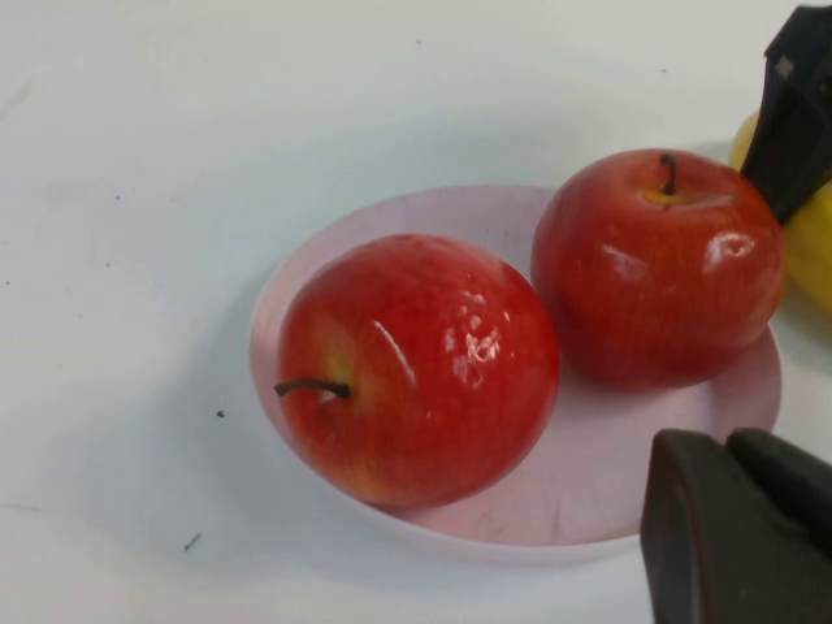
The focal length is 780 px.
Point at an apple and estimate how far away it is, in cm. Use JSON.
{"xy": [420, 364], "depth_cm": 19.6}
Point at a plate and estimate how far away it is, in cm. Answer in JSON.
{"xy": [567, 506], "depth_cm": 24.8}
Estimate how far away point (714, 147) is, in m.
0.403
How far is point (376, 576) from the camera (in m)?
0.233
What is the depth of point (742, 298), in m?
0.235
